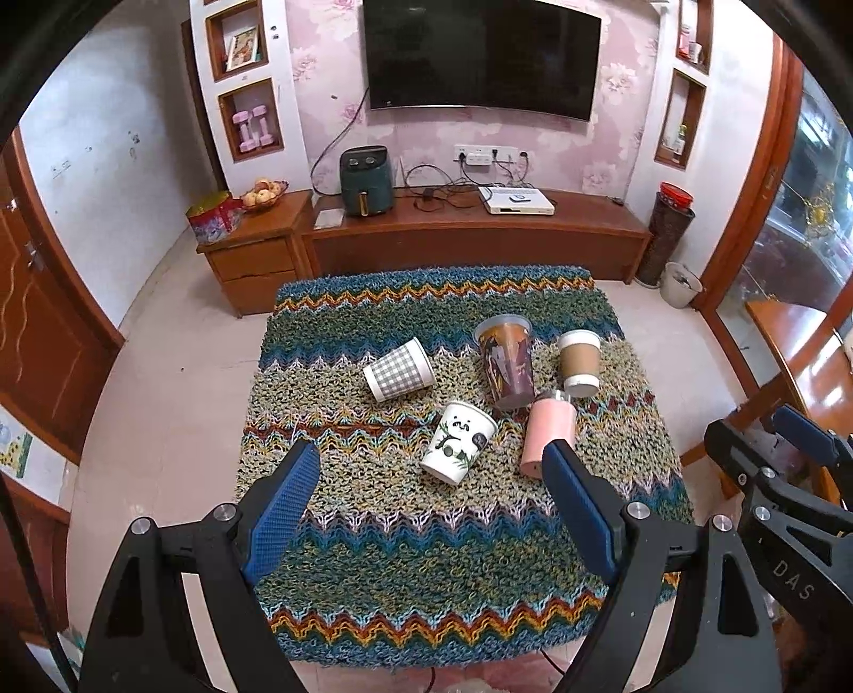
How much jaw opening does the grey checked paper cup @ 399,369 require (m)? 0.061 metres.
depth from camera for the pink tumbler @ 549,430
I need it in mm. 369 millimetres.
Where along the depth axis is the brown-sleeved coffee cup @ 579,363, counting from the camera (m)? 0.437 metres.
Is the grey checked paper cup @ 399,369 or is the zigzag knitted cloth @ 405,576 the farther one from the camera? The grey checked paper cup.
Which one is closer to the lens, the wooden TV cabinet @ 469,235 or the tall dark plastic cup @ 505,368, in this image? The tall dark plastic cup.
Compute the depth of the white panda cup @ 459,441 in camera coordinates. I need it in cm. 36.4 centimetres.
